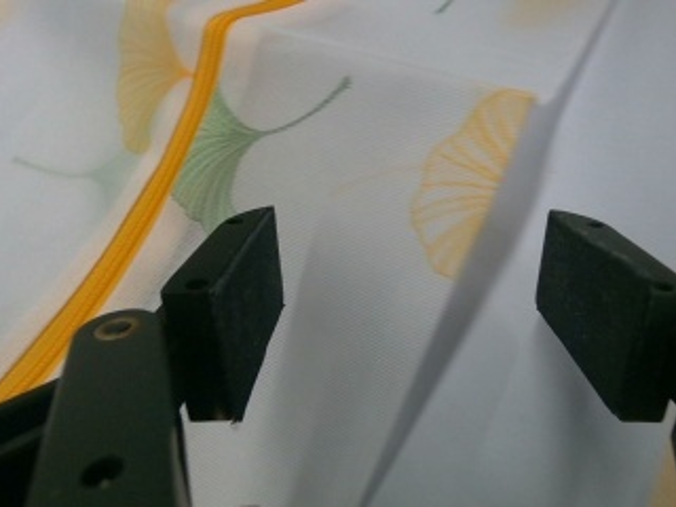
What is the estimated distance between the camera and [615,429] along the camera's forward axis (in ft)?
0.31

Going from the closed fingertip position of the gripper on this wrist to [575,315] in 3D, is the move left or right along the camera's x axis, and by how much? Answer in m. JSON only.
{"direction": "right", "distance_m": 0.032}

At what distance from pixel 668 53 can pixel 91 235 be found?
0.18 meters

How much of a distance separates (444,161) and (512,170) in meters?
0.02

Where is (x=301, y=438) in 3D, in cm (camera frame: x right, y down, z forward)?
(-0.9, 4.6, 11.4)

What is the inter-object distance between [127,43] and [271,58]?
0.192 ft

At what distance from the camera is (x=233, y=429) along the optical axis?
4.65 inches

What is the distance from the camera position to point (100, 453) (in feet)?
0.17

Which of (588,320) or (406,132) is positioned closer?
(588,320)

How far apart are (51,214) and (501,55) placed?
15.1 cm

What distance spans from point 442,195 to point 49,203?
12.6 centimetres

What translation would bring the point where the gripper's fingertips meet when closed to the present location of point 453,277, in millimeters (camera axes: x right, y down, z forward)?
(16, 11, 12)

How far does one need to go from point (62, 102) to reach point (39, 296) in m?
0.07

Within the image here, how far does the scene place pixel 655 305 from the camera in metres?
0.07

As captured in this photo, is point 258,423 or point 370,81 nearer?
point 258,423

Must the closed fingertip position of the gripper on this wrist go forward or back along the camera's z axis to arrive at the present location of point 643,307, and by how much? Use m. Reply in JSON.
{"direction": "back", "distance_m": 0.037}

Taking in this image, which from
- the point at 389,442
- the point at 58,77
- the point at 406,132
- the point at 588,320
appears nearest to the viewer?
the point at 588,320

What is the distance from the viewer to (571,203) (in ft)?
0.40

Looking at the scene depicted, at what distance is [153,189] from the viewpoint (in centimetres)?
14.9

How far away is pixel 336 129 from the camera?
0.464 ft

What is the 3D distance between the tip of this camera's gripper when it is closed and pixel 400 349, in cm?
3.0

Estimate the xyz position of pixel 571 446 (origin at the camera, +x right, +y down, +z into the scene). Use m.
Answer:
(0.055, 0.046, 0.103)

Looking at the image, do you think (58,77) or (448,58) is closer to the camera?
(448,58)

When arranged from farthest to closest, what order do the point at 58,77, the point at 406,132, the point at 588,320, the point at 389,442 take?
the point at 58,77, the point at 406,132, the point at 389,442, the point at 588,320

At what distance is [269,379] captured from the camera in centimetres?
12.0

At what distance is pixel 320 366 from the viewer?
0.12 meters

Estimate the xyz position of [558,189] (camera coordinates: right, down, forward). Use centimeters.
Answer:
(6.2, -1.8, 12.3)
